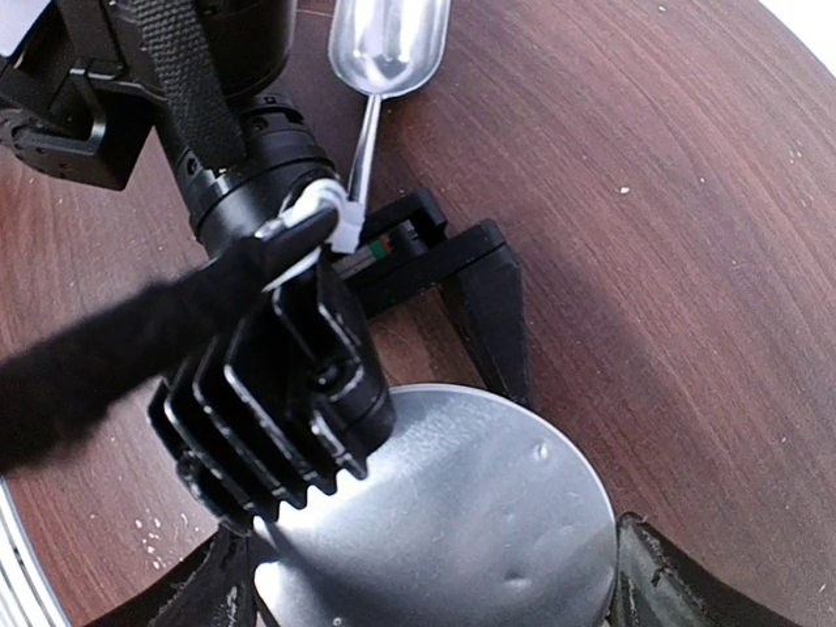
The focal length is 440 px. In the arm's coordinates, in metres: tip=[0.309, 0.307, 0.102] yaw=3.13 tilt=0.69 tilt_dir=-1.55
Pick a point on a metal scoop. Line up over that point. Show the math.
Metal scoop: at (387, 42)
Where the gripper would land: (431, 547)
Offset right in the picture ≈ -0.020 m
Offset up in the picture ≈ 0.221 m
Picture right, in the arm's axes = (cos(yaw), sin(yaw)) = (cos(3.13), sin(3.13)) = (-1.000, 0.012)
Picture up, in the arm's axes = (-sin(yaw), cos(yaw)) = (-0.012, -1.000)
Move = offset right * picture right + offset up * picture up = -0.020 * (-1.000, 0.012) + 0.221 * (-0.012, -1.000) = (0.017, -0.221) m
New position = tip + move = (0.309, 0.307) + (0.017, -0.221) = (0.326, 0.086) m
Length of the move = sqrt(0.017^2 + (-0.221)^2) = 0.222 m
Lined up before moving (within 0.02 m)? 0.222 >= 0.02, so no
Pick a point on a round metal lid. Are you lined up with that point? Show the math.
Round metal lid: at (477, 523)
Where the gripper would land: (431, 547)
Offset right in the picture ≈ 0.010 m
Offset up in the picture ≈ 0.007 m
Picture right, in the arm's axes = (cos(yaw), sin(yaw)) = (cos(3.13), sin(3.13)) = (-1.000, 0.012)
Picture up, in the arm's axes = (-sin(yaw), cos(yaw)) = (-0.012, -1.000)
Move = offset right * picture right + offset up * picture up = 0.010 * (-1.000, 0.012) + 0.007 * (-0.012, -1.000) = (-0.010, -0.007) m
New position = tip + move = (0.309, 0.307) + (-0.010, -0.007) = (0.299, 0.300) m
Length of the move = sqrt((-0.010)^2 + (-0.007)^2) = 0.012 m
Lined up (within 0.02 m)? 0.012 < 0.02, so yes
